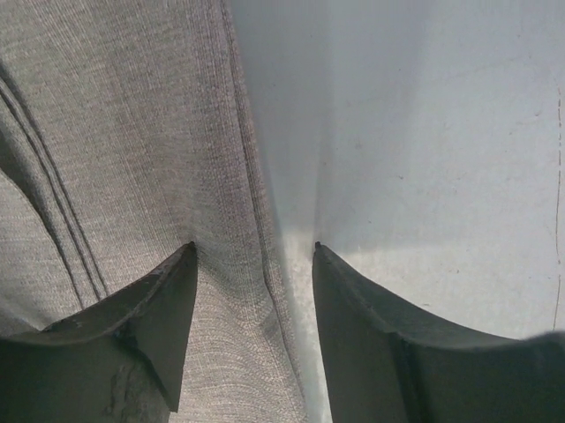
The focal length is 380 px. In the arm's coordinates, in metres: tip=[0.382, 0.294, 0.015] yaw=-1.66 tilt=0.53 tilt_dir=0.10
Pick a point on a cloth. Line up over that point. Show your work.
Cloth: pixel (68, 147)
Spot straight below the gripper: (253, 254)
Error right in the image ≈ -0.070 m
Error up in the image ≈ 0.041 m
Image right, in the arm's axes = (cos(yaw), sin(yaw)) = (cos(-1.66), sin(-1.66)) = (-0.089, -0.996)
Image up, in the arm's axes = (-sin(yaw), cos(yaw)) = (0.996, -0.089)
Move = error right × image right + error up × image up = -0.070 × (-0.089, -0.996) + 0.041 × (0.996, -0.089) = (0.047, 0.066) m
Goal = tip + move = (0.382, 0.294) + (0.047, 0.066) = (0.429, 0.360) m
Distance to move = √(0.047² + 0.066²) = 0.081 m
Lined up before moving (within 0.02 m)? 0.081 ≥ 0.02, so no
